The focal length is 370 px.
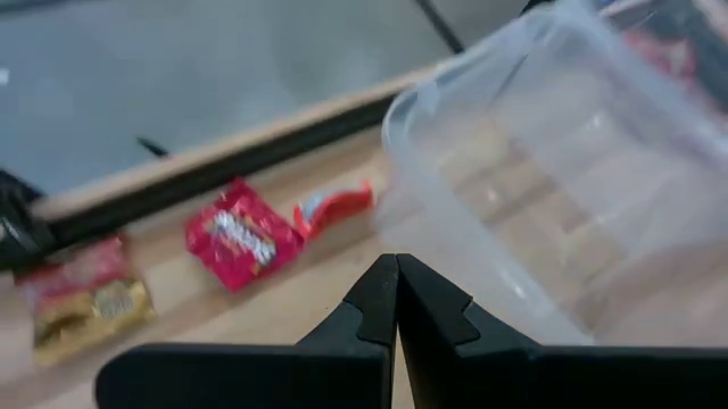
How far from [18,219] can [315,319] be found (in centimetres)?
21.6

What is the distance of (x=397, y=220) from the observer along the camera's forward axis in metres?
0.334

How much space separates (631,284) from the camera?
35.9 centimetres

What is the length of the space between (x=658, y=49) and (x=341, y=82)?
1098mm

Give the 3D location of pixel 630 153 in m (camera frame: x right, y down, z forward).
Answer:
(0.306, -0.063, 0.422)

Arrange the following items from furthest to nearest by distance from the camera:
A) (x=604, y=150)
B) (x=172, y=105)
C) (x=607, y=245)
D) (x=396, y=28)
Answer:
(x=396, y=28)
(x=172, y=105)
(x=604, y=150)
(x=607, y=245)

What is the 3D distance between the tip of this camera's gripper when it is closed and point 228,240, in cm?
21.4

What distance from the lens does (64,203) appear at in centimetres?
27.0

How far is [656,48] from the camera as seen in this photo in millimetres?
502

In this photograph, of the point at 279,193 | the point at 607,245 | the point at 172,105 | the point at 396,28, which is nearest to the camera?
the point at 279,193

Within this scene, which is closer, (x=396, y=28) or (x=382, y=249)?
(x=382, y=249)

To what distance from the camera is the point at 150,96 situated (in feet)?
4.123

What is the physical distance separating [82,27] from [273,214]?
1.503m

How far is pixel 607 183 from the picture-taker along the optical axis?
399 millimetres

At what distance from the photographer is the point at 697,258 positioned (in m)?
0.386

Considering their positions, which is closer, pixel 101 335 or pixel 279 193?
pixel 101 335

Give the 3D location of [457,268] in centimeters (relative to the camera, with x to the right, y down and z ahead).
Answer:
(8.1, 5.4, 32.9)

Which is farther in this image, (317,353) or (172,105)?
(172,105)

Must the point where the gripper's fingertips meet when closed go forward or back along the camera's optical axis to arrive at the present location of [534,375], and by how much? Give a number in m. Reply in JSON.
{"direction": "back", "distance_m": 0.072}

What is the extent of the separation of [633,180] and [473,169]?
0.638ft

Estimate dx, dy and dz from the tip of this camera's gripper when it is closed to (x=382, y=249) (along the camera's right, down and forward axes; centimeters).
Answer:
(0.4, 1.7, 21.2)

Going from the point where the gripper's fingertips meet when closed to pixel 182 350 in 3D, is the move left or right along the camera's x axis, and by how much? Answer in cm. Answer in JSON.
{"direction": "left", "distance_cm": 2.8}

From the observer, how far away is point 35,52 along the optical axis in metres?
1.229

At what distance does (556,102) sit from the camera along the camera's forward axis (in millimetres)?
428

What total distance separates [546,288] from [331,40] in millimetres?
1428

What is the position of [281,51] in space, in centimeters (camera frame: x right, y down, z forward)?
(-33.3, -61.1, 143.4)

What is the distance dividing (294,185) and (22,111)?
1343 millimetres
